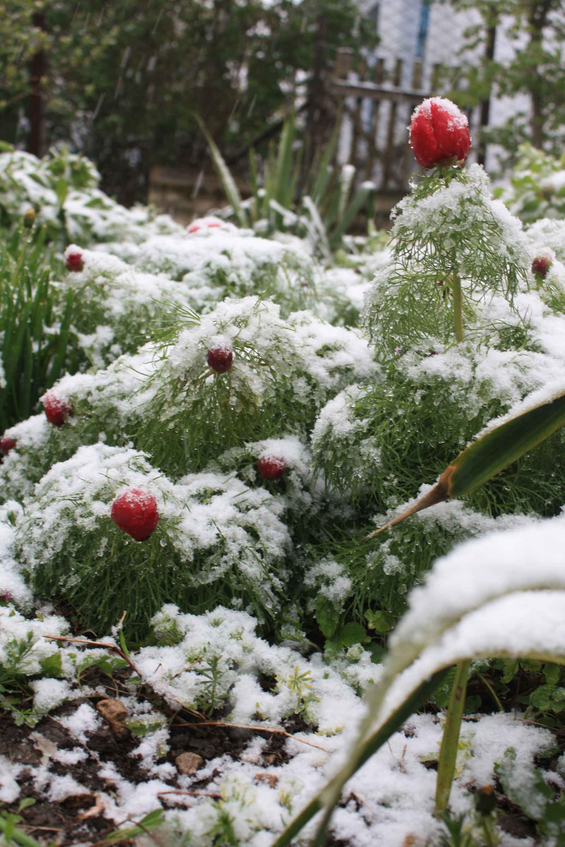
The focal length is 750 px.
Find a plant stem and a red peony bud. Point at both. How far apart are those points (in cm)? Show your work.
Plant stem: pixel (451, 739), depth ≈ 47.2 cm
Red peony bud: pixel (439, 133), depth ≈ 57.7 cm
Offset in the image plane ≈ 42.4 cm
Depth offset = 57.7 - 47.2 = 10.5 cm
Total distance = sqrt(offset in the image plane^2 + depth offset^2) = sqrt(42.4^2 + 10.5^2) = 43.7 cm
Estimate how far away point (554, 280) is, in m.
0.676
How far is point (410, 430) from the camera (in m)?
0.630
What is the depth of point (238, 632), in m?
0.618
